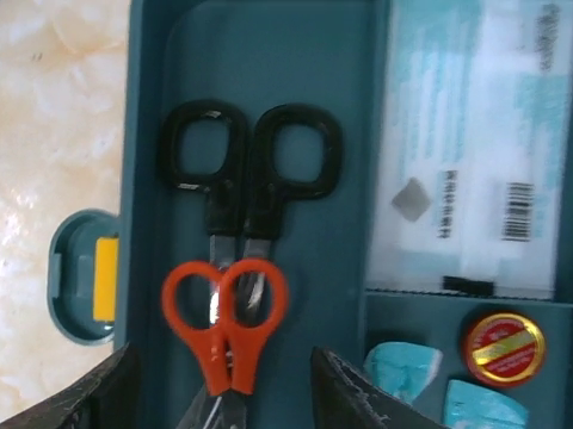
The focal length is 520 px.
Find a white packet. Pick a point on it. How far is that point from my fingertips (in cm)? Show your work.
Where the fingertips would meet: pixel (225, 356), depth: about 14.9 cm
White packet: pixel (473, 138), depth: about 16.9 cm
Forward = object depth - fingertip depth = 16.9 - 14.9 = 2.0 cm
Right of the fingertips: about 8.1 cm
Down from the fingertips: about -6.9 cm
Total distance = sqrt(forward^2 + right^2 + down^2) = sqrt(2.0^2 + 8.1^2 + (-6.9)^2) = 10.8 cm
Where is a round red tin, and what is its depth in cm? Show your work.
Location: (504, 348)
Opposite edges: (463, 350), (544, 350)
Span in pixels = 544 - 463 = 81 px
Physical span: about 2.6 cm
Depth = focal length * physical span / span in pixels = 520 * 2.6 / 81 = 16.7 cm
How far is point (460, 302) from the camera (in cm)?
17.7
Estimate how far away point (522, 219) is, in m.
0.169
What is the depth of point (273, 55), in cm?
18.2
